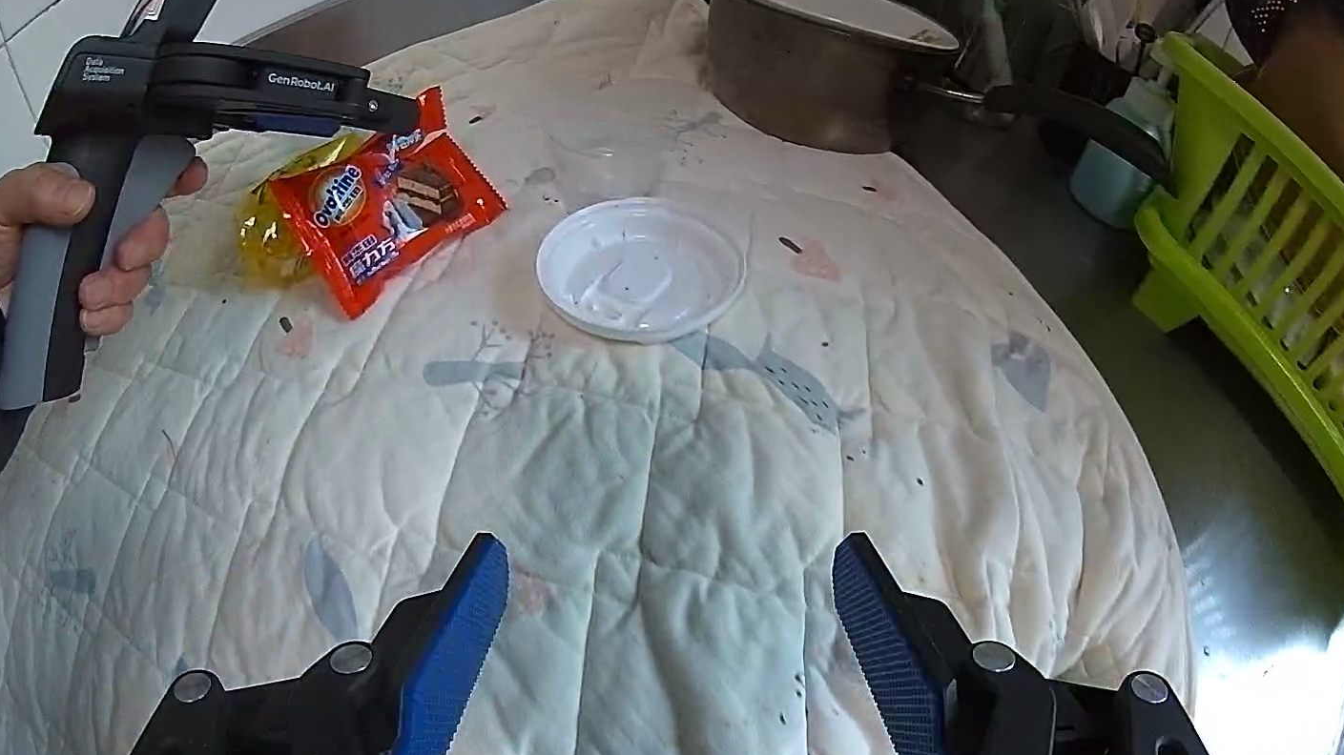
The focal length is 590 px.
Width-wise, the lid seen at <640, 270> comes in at 10.2 cm.
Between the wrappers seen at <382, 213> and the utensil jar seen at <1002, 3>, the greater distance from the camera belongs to the utensil jar.
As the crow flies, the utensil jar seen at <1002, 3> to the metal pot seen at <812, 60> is 23.5 cm.
